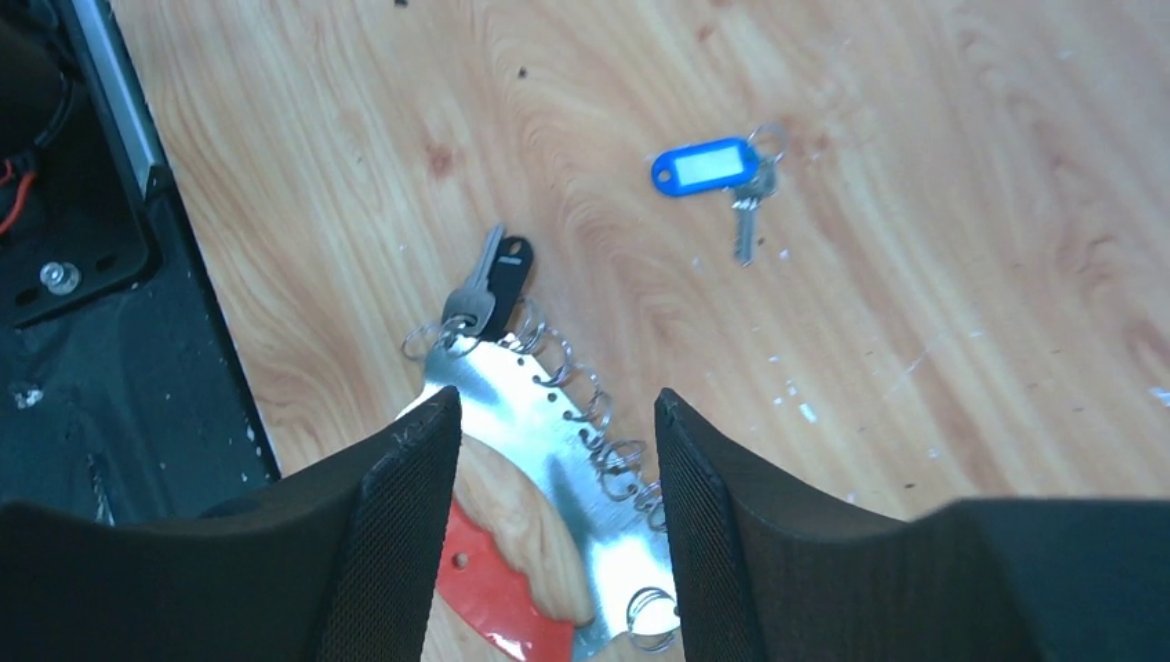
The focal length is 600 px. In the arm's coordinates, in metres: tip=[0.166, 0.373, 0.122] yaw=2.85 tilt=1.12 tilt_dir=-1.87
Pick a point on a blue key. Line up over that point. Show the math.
Blue key: pixel (708, 166)
Going straight down, the gripper lands at: (563, 436)
Gap right in the image ≈ 0.064 m
Gap up in the image ≈ 0.120 m
Image right, in the arm's axes = (cos(yaw), sin(yaw)) = (cos(2.85), sin(2.85)) = (-0.958, 0.287)
Image up, in the arm's axes = (-sin(yaw), cos(yaw)) = (-0.287, -0.958)
Move = gap right × image right + gap up × image up = 0.064 × (-0.958, 0.287) + 0.120 × (-0.287, -0.958) = (-0.096, -0.097) m
New position = tip + move = (0.166, 0.373) + (-0.096, -0.097) = (0.070, 0.276) m
Distance to move = √((-0.096)² + (-0.097)²) = 0.136 m
Lined up already (within 0.02 m)? 0.136 ≥ 0.02, so no
